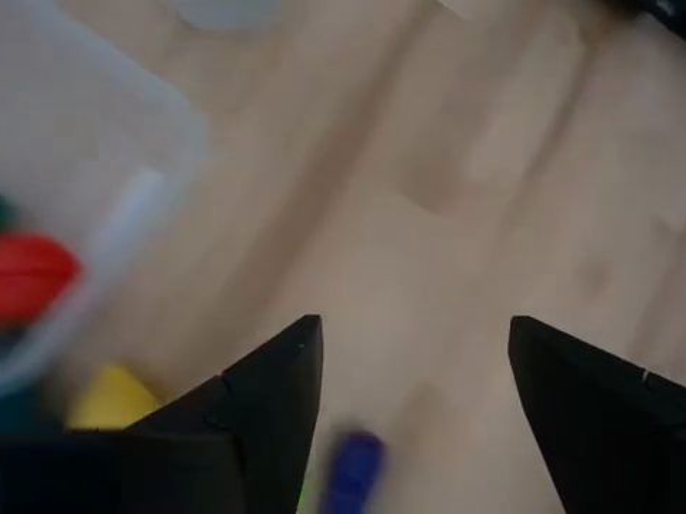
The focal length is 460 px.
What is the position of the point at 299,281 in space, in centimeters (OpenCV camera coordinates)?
(-2.8, 1.6, 30.5)

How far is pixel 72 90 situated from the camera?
0.983ft

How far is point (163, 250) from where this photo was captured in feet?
0.97

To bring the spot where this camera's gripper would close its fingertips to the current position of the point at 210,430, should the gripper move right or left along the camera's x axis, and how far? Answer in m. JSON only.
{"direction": "left", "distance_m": 0.035}

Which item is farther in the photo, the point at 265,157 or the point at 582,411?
the point at 265,157

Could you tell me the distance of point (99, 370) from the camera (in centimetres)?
27.6

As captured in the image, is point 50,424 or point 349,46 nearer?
point 50,424

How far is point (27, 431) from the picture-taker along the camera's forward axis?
0.24 metres

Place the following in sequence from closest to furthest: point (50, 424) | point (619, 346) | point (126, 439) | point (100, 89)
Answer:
1. point (126, 439)
2. point (50, 424)
3. point (100, 89)
4. point (619, 346)

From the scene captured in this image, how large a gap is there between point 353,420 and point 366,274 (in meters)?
0.10

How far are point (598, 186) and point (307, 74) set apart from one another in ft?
0.78

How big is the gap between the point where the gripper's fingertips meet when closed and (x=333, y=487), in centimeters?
19.5

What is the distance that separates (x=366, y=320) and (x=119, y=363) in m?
0.15

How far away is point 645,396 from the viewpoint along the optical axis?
0.06m

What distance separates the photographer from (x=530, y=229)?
33.7cm

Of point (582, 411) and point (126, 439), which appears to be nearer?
point (126, 439)

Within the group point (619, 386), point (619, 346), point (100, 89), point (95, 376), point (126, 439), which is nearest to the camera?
point (126, 439)

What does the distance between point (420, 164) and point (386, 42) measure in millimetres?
98

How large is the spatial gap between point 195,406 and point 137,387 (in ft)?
0.72

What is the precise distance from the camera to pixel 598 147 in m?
0.36

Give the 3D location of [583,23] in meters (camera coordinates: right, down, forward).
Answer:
(0.202, -0.197, 0.373)

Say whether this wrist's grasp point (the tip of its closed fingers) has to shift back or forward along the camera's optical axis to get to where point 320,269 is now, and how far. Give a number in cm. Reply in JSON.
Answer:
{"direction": "forward", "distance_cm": 20.1}

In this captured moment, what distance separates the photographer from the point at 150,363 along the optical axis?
282 mm

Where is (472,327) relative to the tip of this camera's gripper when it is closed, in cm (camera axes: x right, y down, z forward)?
(7.2, 2.9, 20.8)

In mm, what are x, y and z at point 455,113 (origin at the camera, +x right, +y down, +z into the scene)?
(85, -108, 343)

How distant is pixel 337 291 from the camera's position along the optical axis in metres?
0.31

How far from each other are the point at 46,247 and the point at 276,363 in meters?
0.21
